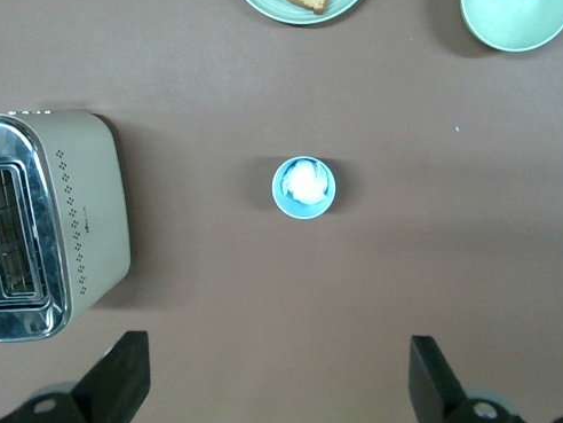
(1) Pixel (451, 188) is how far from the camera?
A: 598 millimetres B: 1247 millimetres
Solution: A
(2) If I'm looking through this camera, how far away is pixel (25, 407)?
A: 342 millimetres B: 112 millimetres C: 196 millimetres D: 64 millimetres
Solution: B
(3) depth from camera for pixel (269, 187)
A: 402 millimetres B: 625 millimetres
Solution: B
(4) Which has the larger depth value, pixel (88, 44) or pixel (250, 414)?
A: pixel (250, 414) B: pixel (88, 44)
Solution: A
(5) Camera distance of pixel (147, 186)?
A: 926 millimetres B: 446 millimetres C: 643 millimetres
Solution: C
